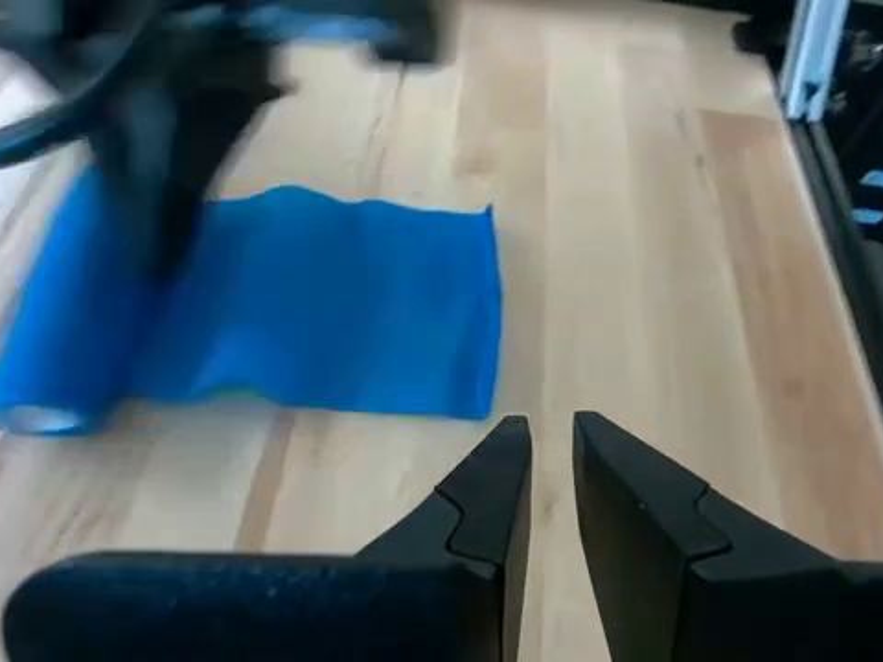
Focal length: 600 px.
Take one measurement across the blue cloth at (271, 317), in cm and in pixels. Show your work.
Real size ≈ 16.6 cm
Edges: (20, 300), (499, 333)
Size in pixels = √((499 - 20)² + (333 - 300)²) = 480 px
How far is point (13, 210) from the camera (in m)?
0.250
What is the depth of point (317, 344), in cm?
23.3
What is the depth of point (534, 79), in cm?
33.9
